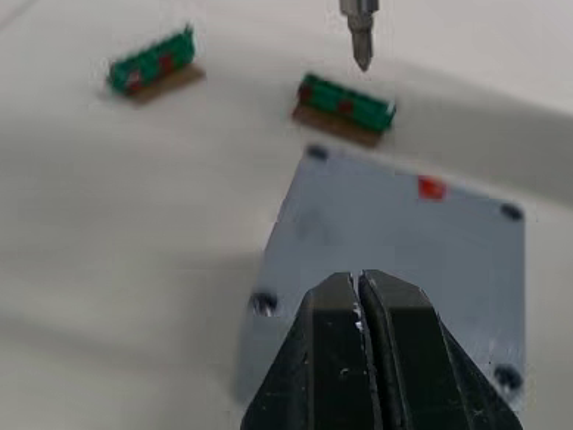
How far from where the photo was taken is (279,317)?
0.445 feet

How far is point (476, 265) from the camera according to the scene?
16.2 cm

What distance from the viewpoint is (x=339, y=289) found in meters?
0.081

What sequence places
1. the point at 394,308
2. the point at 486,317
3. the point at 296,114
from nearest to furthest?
the point at 394,308
the point at 486,317
the point at 296,114

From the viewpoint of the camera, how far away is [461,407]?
62 millimetres

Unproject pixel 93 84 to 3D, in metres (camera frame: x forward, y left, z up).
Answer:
(0.261, 0.085, 0.058)

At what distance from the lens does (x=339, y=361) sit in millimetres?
67

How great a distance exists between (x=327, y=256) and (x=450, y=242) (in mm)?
40

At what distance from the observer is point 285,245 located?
6.02 inches

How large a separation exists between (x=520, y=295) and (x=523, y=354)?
0.020m

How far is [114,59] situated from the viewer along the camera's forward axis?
0.902 feet

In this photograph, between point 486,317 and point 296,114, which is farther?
point 296,114

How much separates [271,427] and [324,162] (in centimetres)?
11.9

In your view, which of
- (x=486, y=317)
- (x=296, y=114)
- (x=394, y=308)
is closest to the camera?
(x=394, y=308)

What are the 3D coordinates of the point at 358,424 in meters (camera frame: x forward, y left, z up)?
(0.060, -0.008, -0.022)

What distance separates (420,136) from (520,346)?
14.9 centimetres

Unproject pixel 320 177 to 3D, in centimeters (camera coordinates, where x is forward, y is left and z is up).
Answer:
(17.0, -1.0, 1.1)

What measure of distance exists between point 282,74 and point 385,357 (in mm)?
238

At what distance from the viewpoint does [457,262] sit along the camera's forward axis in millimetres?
161

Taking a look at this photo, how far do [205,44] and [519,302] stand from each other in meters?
0.203

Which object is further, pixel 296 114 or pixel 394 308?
pixel 296 114

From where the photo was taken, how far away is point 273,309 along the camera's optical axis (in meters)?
0.137

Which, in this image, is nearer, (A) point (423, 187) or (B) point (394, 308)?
(B) point (394, 308)
